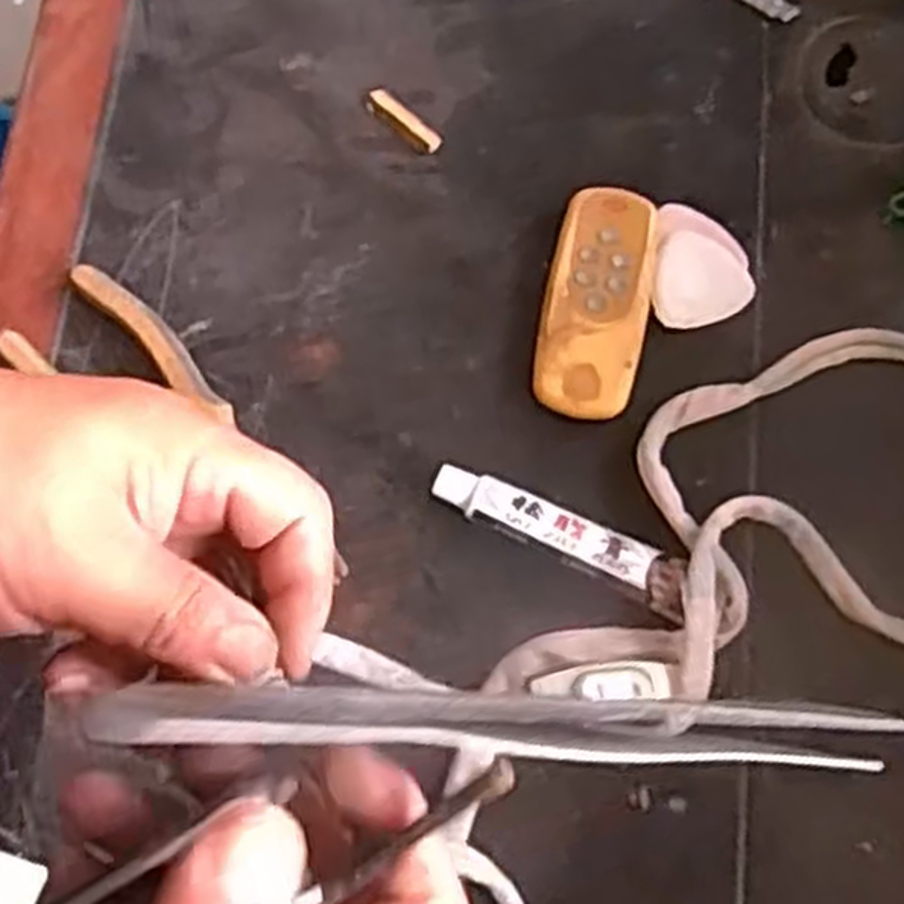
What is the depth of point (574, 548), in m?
0.46
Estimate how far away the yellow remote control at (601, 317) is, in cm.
49.4
